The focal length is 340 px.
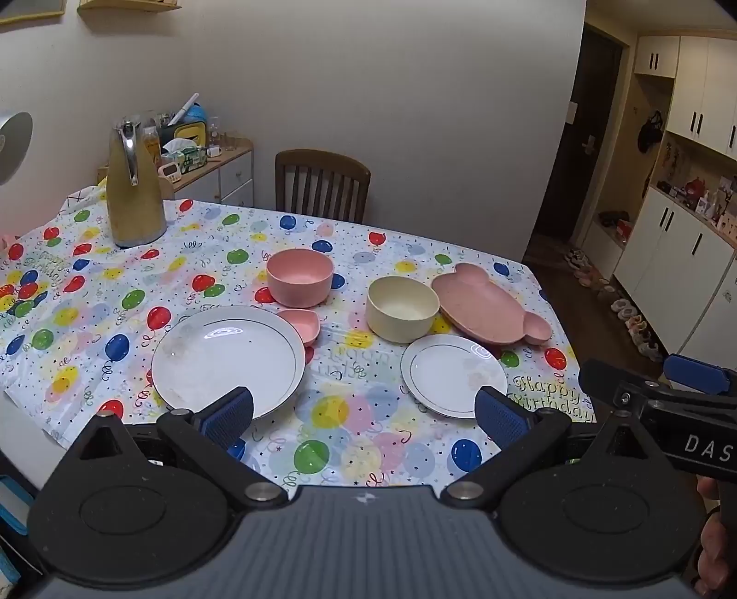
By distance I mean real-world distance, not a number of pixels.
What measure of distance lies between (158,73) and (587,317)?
2.773m

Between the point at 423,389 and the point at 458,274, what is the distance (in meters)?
0.290

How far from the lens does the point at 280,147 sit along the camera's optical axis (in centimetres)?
134.2

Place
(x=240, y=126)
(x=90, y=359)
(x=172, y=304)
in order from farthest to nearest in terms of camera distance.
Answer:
1. (x=240, y=126)
2. (x=172, y=304)
3. (x=90, y=359)

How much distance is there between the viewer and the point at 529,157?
1.214 metres

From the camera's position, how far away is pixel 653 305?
1720 millimetres

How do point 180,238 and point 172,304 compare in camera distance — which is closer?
point 172,304

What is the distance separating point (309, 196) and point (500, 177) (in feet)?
2.683

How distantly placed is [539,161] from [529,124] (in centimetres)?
16.4

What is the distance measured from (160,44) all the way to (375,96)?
91.9cm

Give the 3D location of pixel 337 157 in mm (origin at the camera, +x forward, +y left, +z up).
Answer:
(1275, 107, 591)

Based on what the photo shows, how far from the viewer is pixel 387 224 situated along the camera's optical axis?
149.2 centimetres

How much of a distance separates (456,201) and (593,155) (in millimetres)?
2180

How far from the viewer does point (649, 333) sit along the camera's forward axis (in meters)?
1.766

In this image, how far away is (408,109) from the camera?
46.66 inches

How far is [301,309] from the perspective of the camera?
51.7 cm

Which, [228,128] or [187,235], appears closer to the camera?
[187,235]

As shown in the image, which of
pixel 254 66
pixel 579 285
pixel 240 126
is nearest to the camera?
pixel 254 66

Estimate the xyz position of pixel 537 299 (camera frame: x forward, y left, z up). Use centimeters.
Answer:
(66.9, -36.8, 1.7)

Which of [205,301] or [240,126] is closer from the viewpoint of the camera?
[205,301]

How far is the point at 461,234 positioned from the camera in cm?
147.1

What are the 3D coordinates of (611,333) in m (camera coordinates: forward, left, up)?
(1.909, -1.678, -0.177)

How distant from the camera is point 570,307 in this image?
2.093 m
